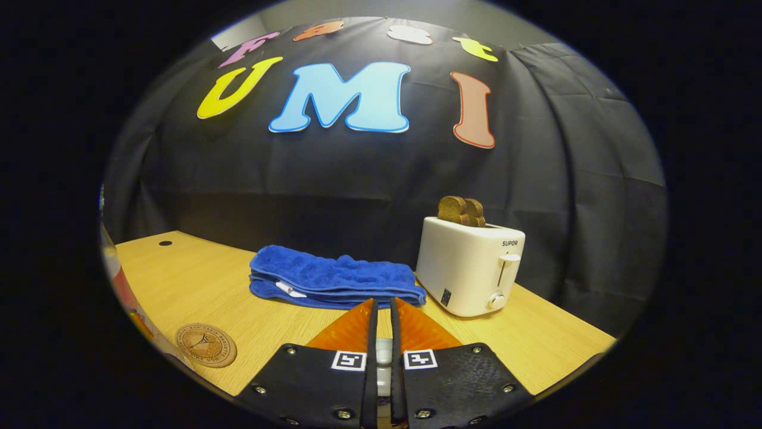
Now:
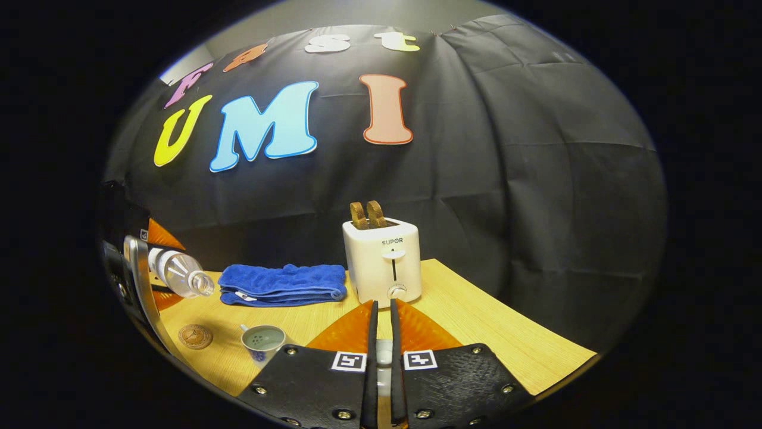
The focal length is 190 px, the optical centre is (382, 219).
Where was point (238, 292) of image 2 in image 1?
[280, 283]
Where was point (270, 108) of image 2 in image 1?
[355, 79]
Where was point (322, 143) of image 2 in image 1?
[412, 127]
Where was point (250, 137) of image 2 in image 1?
[328, 103]
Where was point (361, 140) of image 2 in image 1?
[450, 134]
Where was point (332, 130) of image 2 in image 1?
[422, 117]
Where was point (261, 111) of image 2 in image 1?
[343, 79]
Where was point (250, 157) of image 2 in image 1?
[325, 123]
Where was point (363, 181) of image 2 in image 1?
[444, 177]
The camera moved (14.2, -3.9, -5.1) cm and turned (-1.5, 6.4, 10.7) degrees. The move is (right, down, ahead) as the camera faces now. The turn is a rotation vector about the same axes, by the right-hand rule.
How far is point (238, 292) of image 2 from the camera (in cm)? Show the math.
Match in image 1: (280, 283)
Lens distortion: too large to triangulate
Depth by eye ≈ 30.7 cm
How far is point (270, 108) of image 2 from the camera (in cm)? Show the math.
Match in image 1: (355, 79)
Lens distortion: too large to triangulate
Depth by eye ≈ 41.3 cm
